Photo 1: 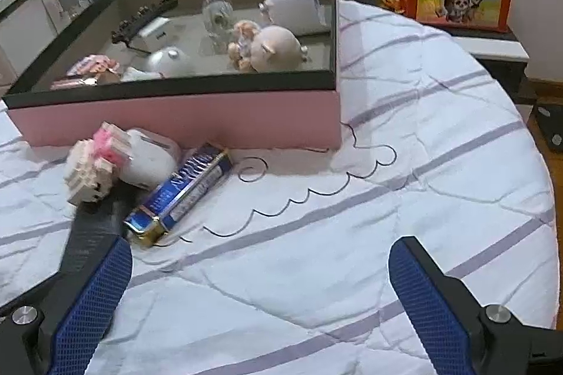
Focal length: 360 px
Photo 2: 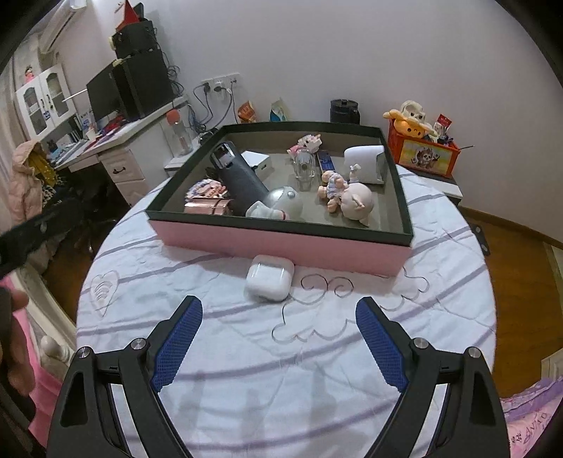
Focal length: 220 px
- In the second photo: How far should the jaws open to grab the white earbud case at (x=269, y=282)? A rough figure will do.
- 4 centimeters
